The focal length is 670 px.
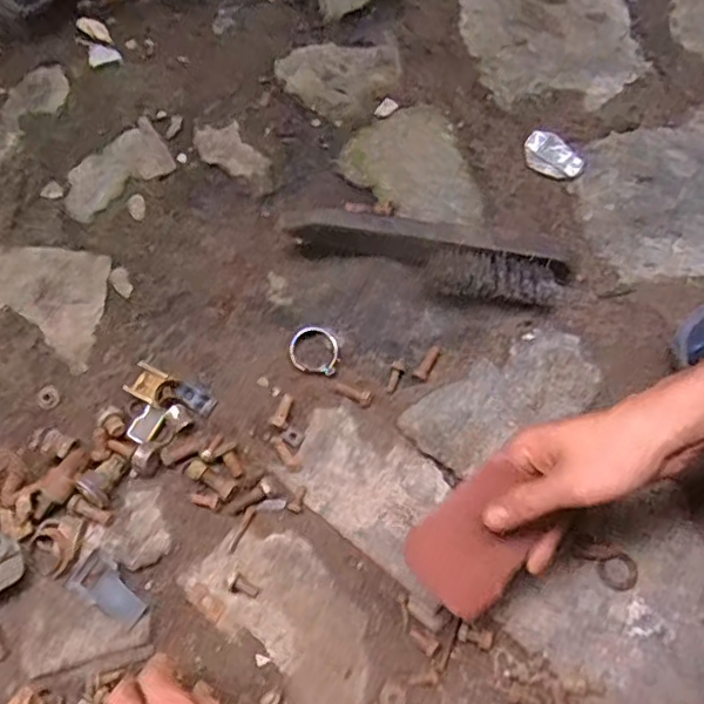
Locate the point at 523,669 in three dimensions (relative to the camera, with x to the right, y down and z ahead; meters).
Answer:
(0.125, 0.231, 0.487)

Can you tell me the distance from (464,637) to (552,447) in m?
0.186

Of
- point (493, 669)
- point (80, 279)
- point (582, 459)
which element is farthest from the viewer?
point (80, 279)

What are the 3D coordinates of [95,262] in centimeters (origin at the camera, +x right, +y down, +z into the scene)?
(-21.7, -7.6, 56.4)

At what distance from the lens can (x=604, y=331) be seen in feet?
1.832

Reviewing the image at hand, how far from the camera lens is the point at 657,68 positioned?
61.8 cm

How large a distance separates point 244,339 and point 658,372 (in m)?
0.342

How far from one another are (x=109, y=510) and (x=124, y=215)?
9.94 inches

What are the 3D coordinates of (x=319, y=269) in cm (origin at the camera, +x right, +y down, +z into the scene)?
(-2.7, -7.0, 56.7)

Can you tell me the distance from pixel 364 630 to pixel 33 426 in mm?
313

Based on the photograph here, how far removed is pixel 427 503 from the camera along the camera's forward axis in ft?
1.695

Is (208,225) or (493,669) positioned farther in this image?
(208,225)

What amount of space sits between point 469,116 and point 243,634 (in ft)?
1.575

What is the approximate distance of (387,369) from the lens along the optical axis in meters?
0.548

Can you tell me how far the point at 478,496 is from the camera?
0.424m

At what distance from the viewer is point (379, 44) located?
2.049 ft

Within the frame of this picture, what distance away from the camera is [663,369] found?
0.546 m

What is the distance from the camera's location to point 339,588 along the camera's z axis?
1.650 feet

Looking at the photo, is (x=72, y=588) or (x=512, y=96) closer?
(x=72, y=588)

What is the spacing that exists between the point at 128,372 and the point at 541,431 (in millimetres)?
338

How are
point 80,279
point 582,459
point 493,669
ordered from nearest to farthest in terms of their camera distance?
point 582,459 < point 493,669 < point 80,279

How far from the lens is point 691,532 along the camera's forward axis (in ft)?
1.671

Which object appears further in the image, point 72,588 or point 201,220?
point 201,220
